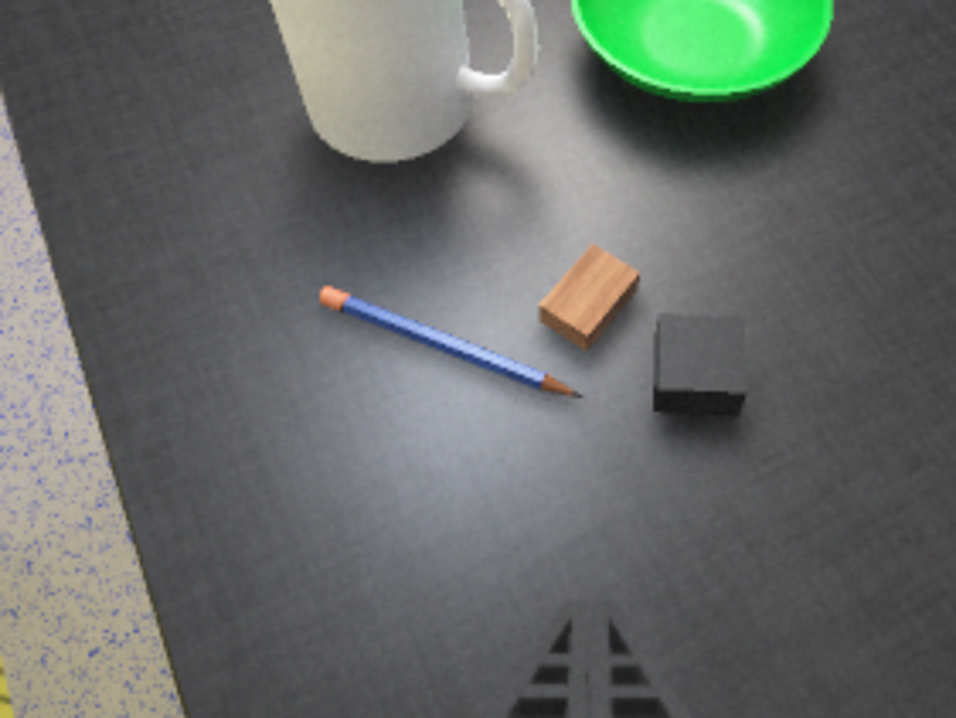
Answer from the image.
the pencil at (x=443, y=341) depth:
38.8cm
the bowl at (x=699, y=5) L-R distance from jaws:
right: 5.2cm
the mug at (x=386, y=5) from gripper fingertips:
26.8cm
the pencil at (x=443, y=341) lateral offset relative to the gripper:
left: 5.9cm
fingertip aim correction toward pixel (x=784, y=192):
right: 8.4cm, then up: 3.0cm
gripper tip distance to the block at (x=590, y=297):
22.8cm
